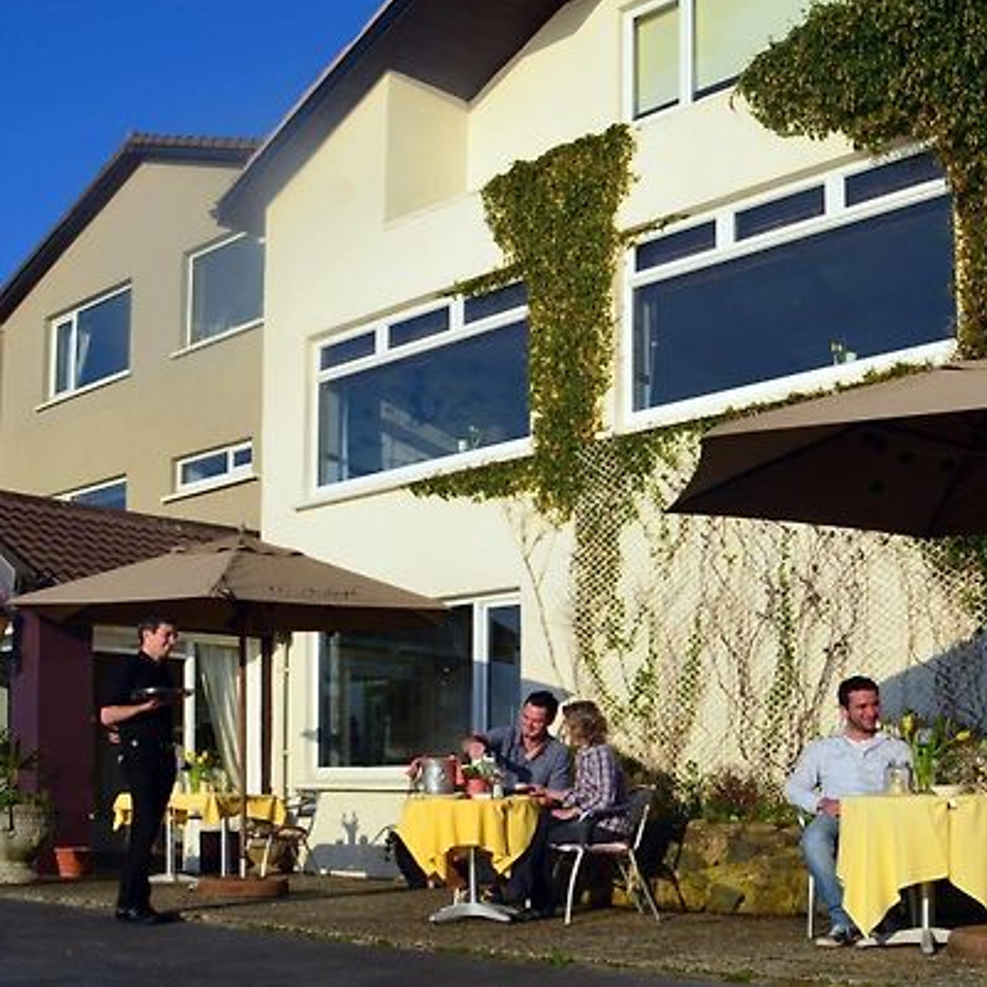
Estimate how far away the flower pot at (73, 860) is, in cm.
1476.6
